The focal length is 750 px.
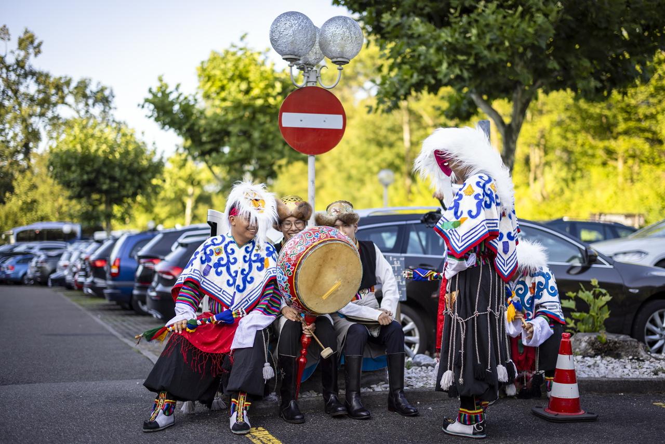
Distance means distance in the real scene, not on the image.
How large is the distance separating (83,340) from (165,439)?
22.3ft

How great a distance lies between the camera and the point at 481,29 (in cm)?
1147

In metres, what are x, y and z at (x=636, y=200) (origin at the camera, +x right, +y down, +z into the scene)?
(10.16, -0.72, 25.14)

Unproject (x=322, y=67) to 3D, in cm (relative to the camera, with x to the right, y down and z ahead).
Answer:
(-11, -175, 851)

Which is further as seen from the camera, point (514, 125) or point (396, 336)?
point (514, 125)

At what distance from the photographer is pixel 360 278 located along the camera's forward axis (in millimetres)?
5715

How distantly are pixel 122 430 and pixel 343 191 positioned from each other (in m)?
44.9

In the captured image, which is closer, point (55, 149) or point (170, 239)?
point (170, 239)

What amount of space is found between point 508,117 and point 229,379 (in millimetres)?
33905

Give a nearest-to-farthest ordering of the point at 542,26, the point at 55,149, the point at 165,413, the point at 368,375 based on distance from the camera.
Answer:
the point at 165,413
the point at 368,375
the point at 542,26
the point at 55,149

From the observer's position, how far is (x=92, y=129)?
32750 mm

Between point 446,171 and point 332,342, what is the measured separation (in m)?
1.61

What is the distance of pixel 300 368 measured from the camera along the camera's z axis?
19.1 feet

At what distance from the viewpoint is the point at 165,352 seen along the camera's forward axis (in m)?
5.57

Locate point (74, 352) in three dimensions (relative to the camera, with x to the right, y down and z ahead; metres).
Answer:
(-3.45, 1.74, 10.04)

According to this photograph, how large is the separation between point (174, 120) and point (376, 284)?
15.5m

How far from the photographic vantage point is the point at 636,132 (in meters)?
26.1

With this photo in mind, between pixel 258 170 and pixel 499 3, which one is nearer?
pixel 499 3

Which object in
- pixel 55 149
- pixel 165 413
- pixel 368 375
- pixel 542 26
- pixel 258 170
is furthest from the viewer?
pixel 55 149

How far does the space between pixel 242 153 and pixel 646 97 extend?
13469mm

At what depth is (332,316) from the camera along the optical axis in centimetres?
629

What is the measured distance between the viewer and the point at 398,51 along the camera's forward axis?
1288cm

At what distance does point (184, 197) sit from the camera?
2522 inches
